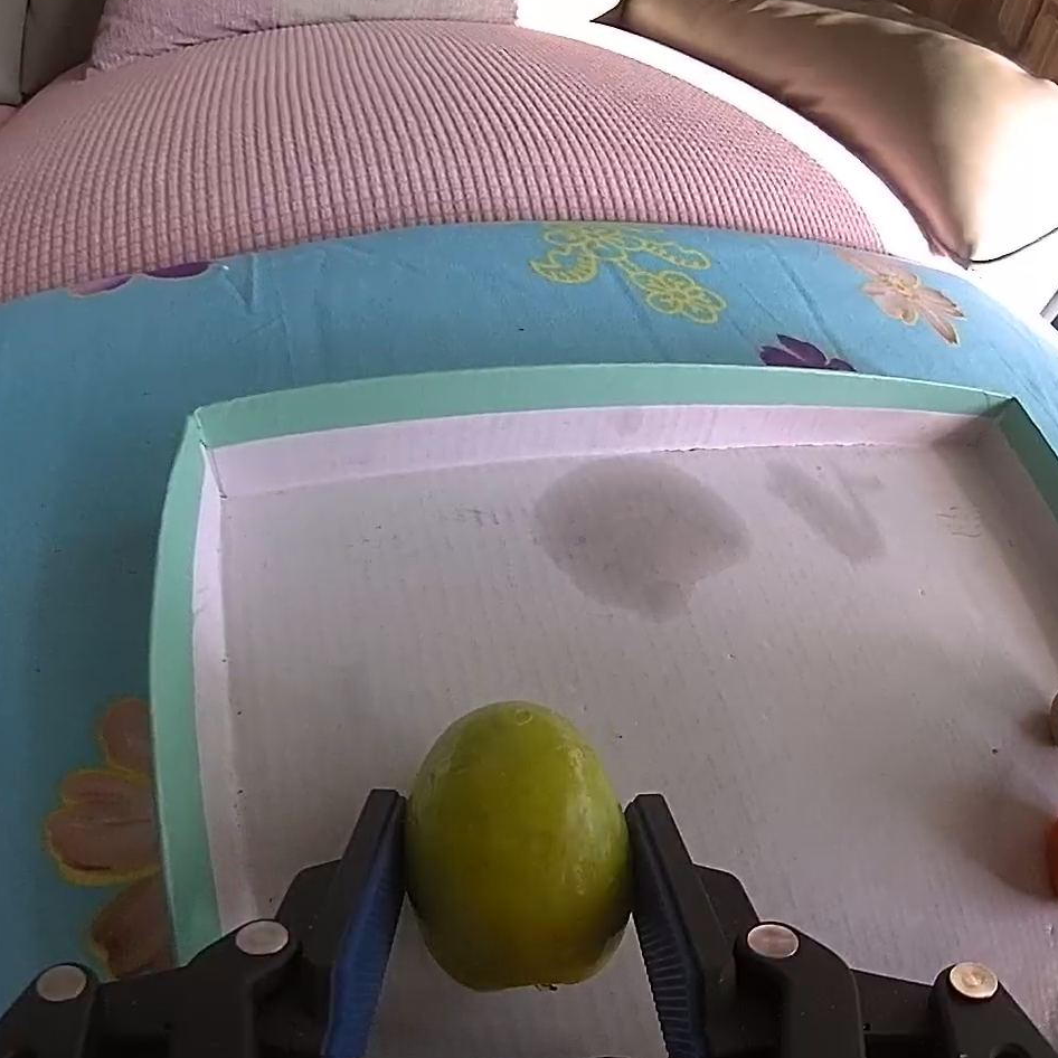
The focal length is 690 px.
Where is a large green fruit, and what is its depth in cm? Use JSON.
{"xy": [517, 904], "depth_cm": 9.7}
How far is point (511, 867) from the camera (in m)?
0.098
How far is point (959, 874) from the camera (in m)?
0.145
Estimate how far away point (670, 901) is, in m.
0.088
